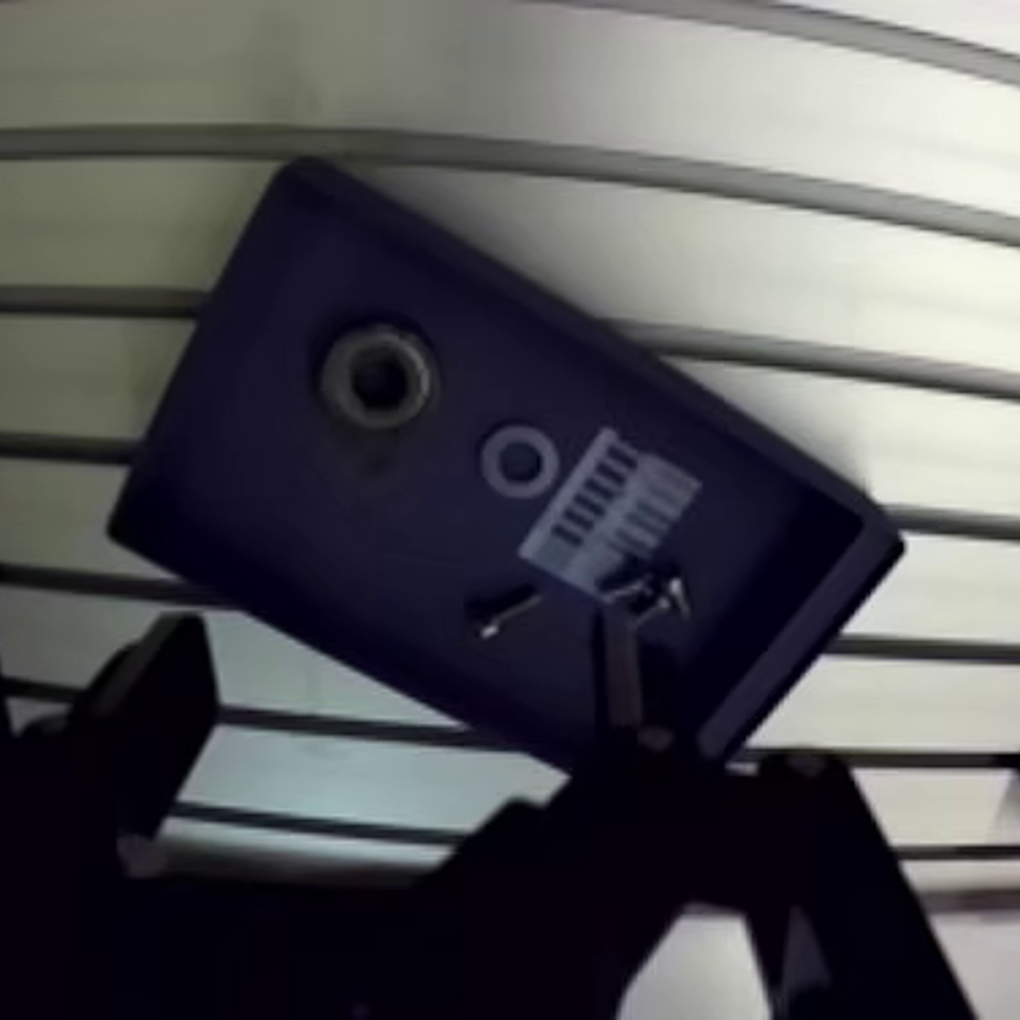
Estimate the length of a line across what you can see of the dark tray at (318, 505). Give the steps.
Actual span ≈ 20.9 cm
Edges: (196, 337), (796, 680)
Apparent span = √((796 − 196)² + (680 − 337)²) = 691 px
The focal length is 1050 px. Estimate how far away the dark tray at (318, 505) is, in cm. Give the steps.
Distance = focal length × actual span ÷ apparent span = 1050 × 20.9 ÷ 691 = 31.8 cm
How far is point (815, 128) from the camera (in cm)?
27.7
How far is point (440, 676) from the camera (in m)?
0.34
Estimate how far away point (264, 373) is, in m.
0.30
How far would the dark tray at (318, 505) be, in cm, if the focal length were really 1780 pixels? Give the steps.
Distance = focal length × actual span ÷ apparent span = 1780 × 20.9 ÷ 691 = 53.8 cm
